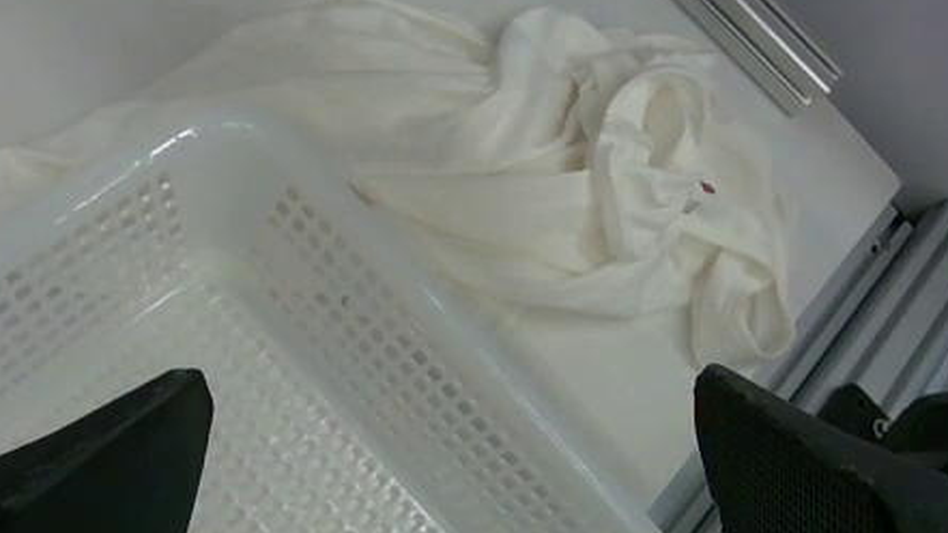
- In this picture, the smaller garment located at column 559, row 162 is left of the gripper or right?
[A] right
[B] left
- A
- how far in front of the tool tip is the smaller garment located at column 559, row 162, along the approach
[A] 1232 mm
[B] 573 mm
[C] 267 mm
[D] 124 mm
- C
